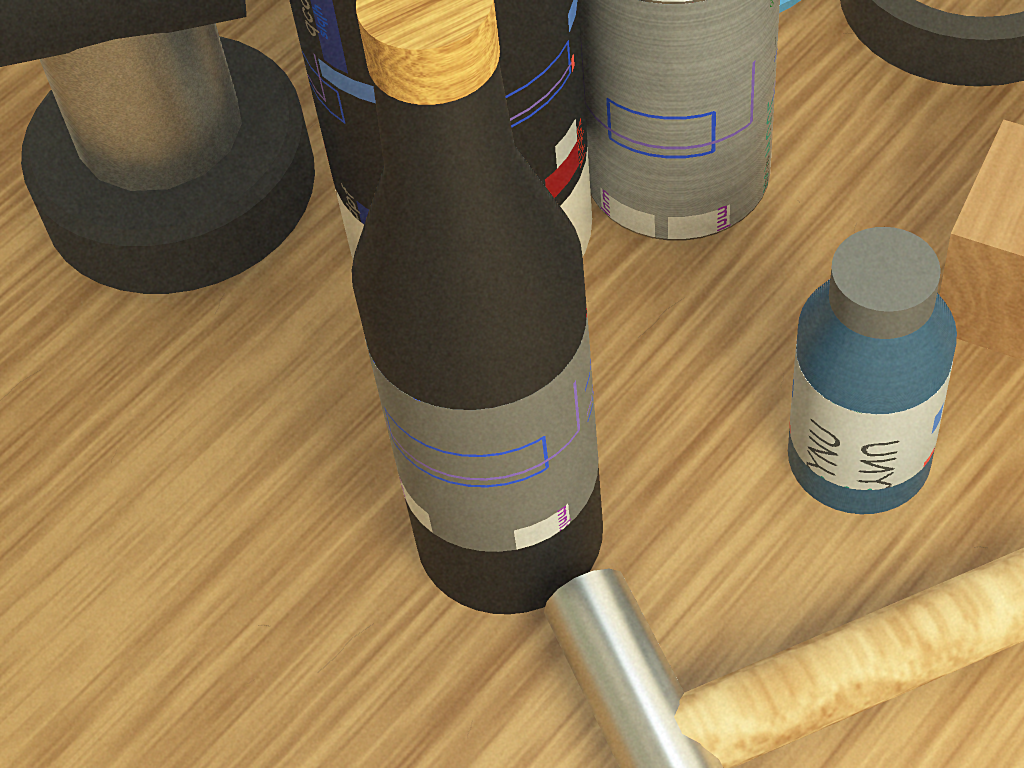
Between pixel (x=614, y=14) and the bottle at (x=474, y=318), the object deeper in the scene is pixel (x=614, y=14).
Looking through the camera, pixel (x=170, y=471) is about 61 cm away.
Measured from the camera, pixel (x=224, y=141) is 64 cm away.
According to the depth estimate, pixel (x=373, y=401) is 62 cm from the camera.
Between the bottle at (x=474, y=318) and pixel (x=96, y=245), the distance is 23 cm.
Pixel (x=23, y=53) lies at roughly 57 cm from the camera.
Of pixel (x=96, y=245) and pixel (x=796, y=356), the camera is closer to pixel (x=796, y=356).
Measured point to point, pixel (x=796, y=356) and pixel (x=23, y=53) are 25 cm apart.
